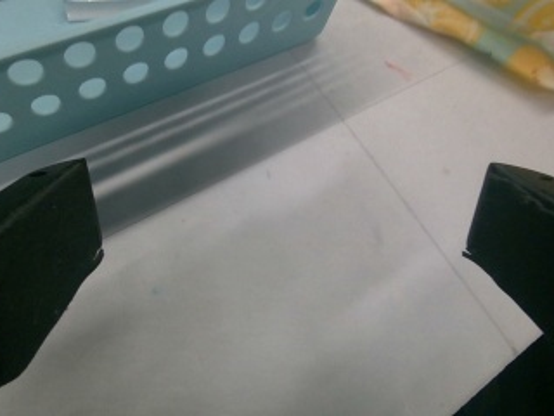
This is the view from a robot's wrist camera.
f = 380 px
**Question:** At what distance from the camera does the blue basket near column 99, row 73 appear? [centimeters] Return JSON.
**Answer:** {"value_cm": 11.3}

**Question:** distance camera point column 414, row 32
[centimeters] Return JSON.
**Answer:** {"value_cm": 19.1}

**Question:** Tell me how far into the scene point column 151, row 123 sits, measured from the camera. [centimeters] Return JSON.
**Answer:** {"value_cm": 14.4}

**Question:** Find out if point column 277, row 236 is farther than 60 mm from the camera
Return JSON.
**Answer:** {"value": true}

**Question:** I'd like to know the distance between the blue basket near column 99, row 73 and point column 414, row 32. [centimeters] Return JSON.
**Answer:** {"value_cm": 15.3}

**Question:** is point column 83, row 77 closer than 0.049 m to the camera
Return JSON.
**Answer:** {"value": false}

